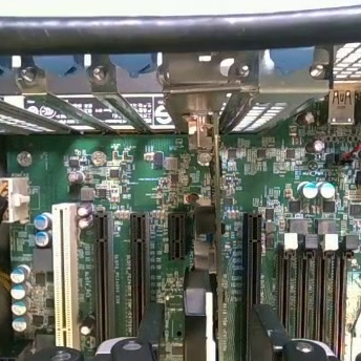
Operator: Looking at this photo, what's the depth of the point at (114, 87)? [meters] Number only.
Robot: 0.121
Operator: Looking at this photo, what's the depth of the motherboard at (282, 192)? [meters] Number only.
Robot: 0.227
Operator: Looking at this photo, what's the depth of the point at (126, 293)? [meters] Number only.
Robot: 0.228
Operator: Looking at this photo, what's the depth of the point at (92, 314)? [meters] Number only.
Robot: 0.227
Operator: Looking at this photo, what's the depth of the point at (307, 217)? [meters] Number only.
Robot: 0.226
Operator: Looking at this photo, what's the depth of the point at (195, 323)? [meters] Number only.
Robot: 0.150
